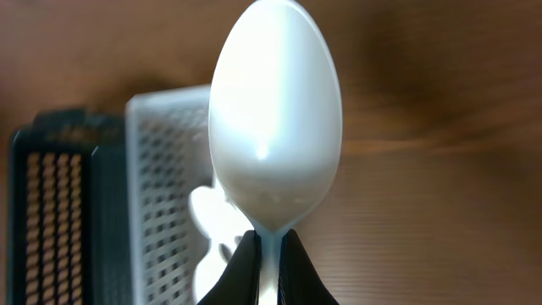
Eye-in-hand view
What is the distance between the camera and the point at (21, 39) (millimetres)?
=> 378 millimetres
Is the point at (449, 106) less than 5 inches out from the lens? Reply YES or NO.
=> NO
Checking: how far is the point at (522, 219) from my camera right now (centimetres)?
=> 25 centimetres
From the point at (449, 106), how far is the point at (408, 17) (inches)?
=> 4 inches
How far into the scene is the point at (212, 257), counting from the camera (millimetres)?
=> 285 millimetres
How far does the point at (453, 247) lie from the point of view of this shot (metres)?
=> 0.26 metres
